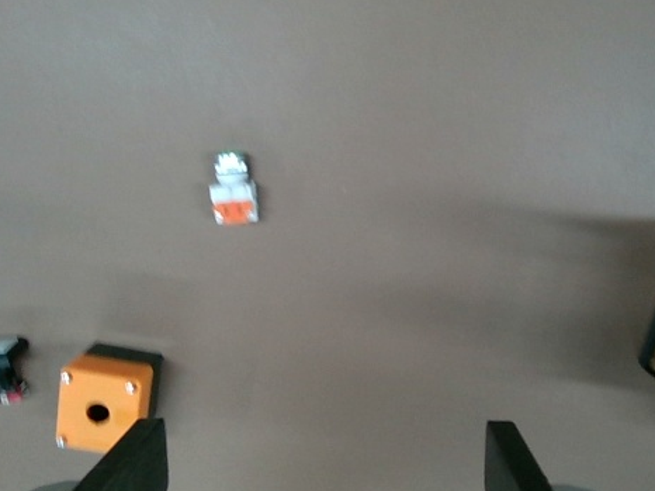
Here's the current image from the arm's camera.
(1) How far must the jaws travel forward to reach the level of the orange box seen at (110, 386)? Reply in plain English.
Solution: The orange box seen at (110, 386) is 31.4 centimeters ahead.
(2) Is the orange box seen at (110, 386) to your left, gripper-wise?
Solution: Yes.
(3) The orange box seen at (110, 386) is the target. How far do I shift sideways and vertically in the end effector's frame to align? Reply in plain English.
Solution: To line the gripper up with the orange box seen at (110, 386) in its own frame, it should move 21.4 centimeters left and 9.2 centimeters down.
